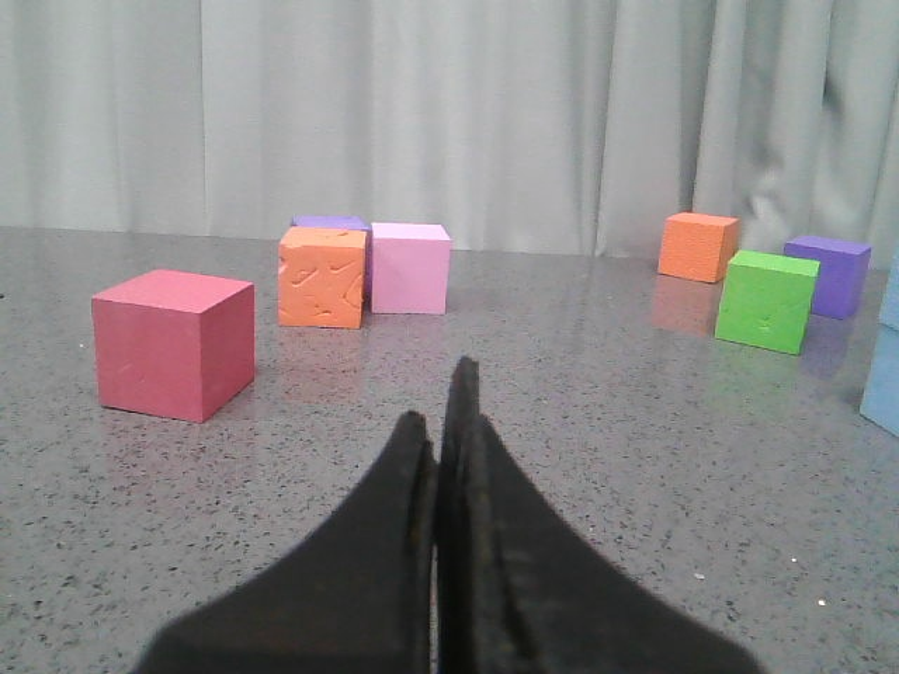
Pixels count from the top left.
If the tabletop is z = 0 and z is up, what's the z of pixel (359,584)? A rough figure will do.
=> 13 centimeters
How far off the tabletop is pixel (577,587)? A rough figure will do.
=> 13 centimeters
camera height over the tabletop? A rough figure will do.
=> 17 centimeters
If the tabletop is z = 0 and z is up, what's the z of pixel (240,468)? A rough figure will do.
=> 0 centimeters
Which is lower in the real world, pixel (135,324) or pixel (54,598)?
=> pixel (54,598)
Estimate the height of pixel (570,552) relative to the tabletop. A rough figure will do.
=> 13 centimeters
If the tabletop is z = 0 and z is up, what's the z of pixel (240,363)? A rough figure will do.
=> 2 centimeters
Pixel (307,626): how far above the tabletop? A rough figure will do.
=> 13 centimeters
